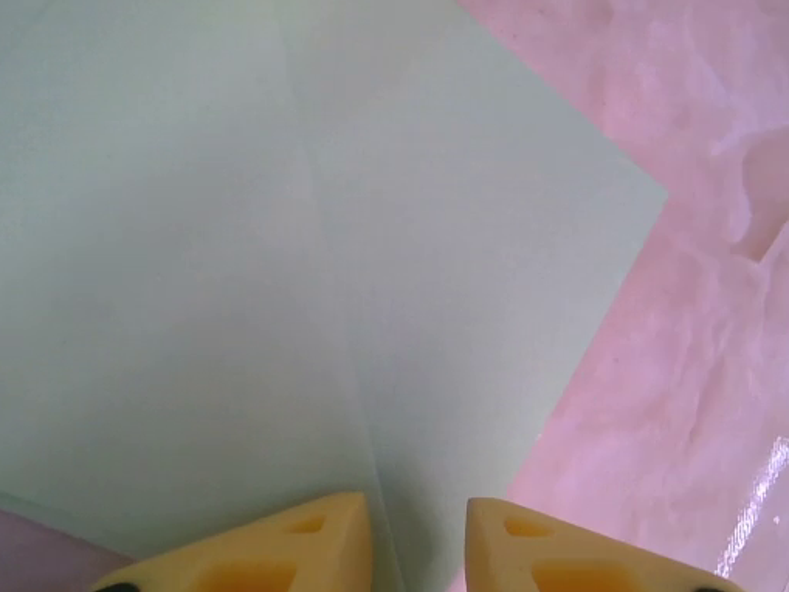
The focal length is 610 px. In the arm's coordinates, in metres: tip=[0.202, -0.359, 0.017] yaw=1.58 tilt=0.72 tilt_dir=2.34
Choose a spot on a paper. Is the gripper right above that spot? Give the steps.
Paper: pixel (487, 220)
Going straight down, the gripper lands at: (397, 515)
Offset right in the image ~ 0.017 m
Offset up in the image ~ 0.049 m
Image right, in the arm's axes = (cos(yaw), sin(yaw)) = (cos(1.58), sin(1.58)) = (-0.009, 1.000)
Image up, in the arm's axes = (-sin(yaw), cos(yaw)) = (-1.000, -0.009)
Move = offset right * image right + offset up * image up = 0.017 * (-0.009, 1.000) + 0.049 * (-1.000, -0.009) = (-0.049, 0.017) m
Target = tip + move = (0.202, -0.359) + (-0.049, 0.017) = (0.153, -0.342) m
Length of the move = sqrt((-0.049)**2 + 0.017**2) = 0.052 m
Lined up (within 0.02 m)? 0.052 >= 0.02, so no
